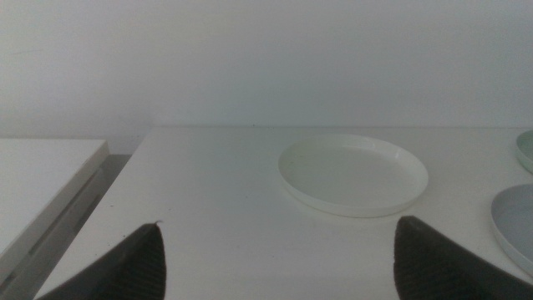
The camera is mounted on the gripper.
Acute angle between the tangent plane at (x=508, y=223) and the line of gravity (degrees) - 89 degrees
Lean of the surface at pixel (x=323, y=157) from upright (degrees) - 89 degrees
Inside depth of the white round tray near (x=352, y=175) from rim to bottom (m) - 0.017 metres
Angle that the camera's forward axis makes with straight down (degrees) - 63 degrees
